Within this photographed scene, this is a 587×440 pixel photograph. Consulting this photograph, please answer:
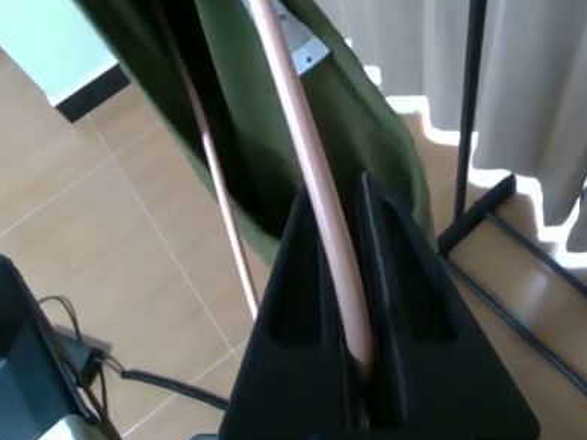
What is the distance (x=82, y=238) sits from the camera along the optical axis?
4.846ft

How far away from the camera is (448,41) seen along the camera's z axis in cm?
89.2

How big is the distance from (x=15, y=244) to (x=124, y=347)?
56.3cm

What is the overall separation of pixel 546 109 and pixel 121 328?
111.1cm

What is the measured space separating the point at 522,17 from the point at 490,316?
1.967 ft

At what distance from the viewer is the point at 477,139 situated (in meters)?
1.090

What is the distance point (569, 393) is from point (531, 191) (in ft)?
1.392

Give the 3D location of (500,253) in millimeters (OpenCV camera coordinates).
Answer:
(463, 75, 1081)

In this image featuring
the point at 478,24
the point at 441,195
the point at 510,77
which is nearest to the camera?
the point at 478,24

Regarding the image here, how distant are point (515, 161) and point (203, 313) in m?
0.817

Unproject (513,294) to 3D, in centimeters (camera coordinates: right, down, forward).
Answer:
(47.2, 15.9, 103.1)

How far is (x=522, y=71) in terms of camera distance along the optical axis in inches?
31.29

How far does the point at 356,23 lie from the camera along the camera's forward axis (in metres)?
1.145

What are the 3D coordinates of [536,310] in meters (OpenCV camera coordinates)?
(0.508, 0.190, 1.004)

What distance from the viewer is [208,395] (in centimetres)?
115.9

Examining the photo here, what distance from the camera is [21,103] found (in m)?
1.858

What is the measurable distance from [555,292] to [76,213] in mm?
1336

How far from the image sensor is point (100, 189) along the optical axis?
1.549 metres

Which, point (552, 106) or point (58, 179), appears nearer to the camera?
point (552, 106)

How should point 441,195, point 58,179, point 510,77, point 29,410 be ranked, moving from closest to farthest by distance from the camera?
point 29,410
point 510,77
point 441,195
point 58,179

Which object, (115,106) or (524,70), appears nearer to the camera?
(524,70)

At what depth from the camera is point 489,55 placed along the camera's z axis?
88.3 centimetres

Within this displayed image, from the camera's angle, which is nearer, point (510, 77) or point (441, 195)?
point (510, 77)
